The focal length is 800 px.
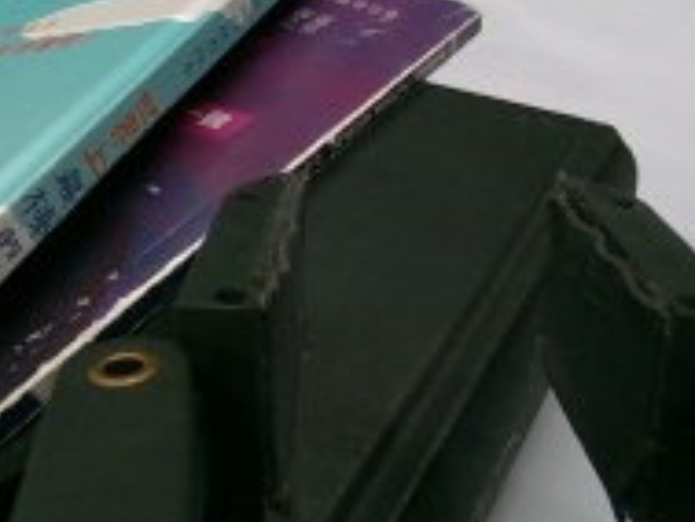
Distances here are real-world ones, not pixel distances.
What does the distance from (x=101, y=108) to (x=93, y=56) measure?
32 mm

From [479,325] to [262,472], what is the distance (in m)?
0.07

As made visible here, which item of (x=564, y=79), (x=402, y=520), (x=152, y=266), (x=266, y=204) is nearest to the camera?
(x=266, y=204)

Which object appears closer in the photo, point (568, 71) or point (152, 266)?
point (152, 266)

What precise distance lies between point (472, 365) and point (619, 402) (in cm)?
5.8

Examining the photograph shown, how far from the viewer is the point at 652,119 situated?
242 millimetres

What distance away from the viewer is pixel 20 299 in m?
0.15

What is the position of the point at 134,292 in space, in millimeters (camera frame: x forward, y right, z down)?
(147, -39, 6)

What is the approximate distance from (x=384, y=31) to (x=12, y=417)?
130 mm

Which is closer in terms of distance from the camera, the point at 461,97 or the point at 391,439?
the point at 391,439

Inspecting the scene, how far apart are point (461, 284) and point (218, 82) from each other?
84mm

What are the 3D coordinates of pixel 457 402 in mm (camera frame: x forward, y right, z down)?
(133, 18, 23)

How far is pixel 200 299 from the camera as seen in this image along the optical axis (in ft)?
0.25

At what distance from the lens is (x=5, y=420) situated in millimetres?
132

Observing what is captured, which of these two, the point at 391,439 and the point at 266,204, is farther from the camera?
the point at 391,439

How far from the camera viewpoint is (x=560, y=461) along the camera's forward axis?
0.17m

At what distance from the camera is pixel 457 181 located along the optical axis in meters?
0.17

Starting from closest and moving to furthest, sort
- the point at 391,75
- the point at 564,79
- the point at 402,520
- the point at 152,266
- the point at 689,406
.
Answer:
the point at 689,406 → the point at 402,520 → the point at 152,266 → the point at 391,75 → the point at 564,79

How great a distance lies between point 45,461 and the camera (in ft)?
0.20

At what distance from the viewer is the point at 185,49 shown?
0.555ft

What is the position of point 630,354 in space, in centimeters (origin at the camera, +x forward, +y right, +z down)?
(7.8, 2.8, 0.9)

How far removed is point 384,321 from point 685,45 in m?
0.19

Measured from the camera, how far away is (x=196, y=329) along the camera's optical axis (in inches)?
2.96
